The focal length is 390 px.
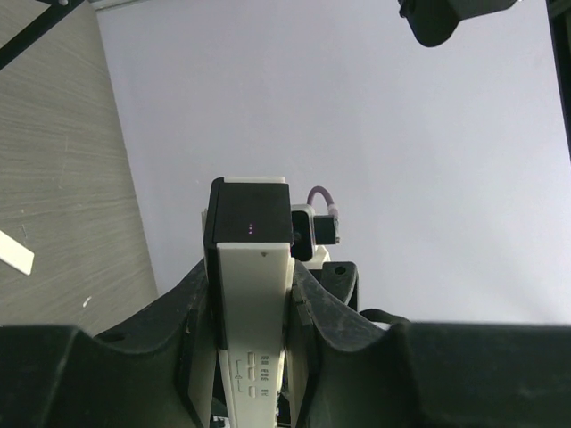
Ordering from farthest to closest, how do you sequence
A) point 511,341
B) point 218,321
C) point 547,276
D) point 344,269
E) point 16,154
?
point 547,276, point 16,154, point 344,269, point 218,321, point 511,341

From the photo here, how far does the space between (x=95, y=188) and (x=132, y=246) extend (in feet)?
0.505

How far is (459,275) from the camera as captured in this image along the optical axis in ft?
2.886

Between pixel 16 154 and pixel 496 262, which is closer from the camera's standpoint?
pixel 16 154

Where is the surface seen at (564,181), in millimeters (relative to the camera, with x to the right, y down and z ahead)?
(601, -71, 876)

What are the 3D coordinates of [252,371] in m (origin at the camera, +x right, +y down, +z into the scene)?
(-0.012, 0.056, 0.137)

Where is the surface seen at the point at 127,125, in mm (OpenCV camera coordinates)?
(-344, -193, 810)

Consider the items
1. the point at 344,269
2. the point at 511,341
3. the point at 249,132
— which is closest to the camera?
the point at 511,341

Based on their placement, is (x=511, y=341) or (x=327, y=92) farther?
(x=327, y=92)

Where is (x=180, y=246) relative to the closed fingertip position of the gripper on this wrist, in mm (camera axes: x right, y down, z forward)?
(-217, 53, 686)

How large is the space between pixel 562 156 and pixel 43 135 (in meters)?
0.999

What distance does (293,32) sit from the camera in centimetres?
82.2

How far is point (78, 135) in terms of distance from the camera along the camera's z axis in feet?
1.969

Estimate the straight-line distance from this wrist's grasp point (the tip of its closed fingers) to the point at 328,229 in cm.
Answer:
16.2

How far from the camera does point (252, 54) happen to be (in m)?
0.821

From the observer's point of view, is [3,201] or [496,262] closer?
[3,201]

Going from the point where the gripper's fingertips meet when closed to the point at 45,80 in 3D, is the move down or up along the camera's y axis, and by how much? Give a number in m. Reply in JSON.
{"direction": "up", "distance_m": 0.215}

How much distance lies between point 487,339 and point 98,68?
0.857 m

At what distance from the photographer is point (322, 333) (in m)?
0.071

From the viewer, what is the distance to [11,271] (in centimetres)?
39.3

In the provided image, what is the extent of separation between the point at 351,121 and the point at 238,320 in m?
0.778

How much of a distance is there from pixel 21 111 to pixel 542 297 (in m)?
1.051

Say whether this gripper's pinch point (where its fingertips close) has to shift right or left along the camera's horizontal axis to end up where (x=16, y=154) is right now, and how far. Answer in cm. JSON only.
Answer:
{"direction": "left", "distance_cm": 31.1}

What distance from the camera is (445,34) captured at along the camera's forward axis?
0.861 ft

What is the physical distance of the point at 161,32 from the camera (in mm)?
806

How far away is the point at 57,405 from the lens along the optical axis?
0.105 feet

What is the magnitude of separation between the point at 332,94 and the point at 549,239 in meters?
0.571
